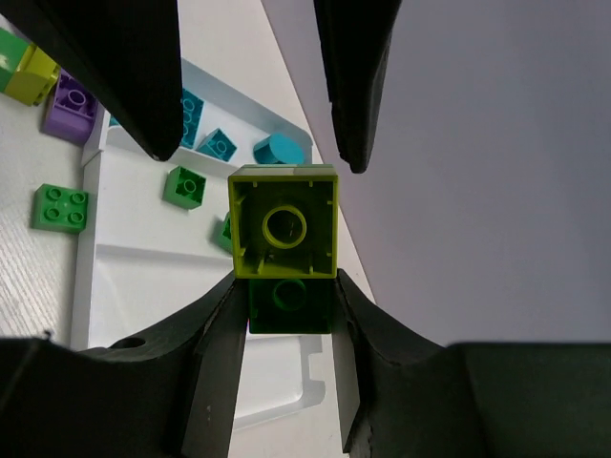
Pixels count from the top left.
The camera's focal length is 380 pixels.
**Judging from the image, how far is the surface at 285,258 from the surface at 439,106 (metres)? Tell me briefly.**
About 0.449 m apart.

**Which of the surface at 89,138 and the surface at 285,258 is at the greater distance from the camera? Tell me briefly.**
The surface at 89,138 is the more distant one.

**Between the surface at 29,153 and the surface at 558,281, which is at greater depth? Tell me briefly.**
The surface at 558,281, I'd say.

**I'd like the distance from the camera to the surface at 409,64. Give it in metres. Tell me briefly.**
Somewhere near 0.495 m.

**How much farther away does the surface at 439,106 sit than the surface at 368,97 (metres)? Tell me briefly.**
By about 0.408 m.

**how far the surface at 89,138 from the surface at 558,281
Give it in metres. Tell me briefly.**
About 0.551 m apart.

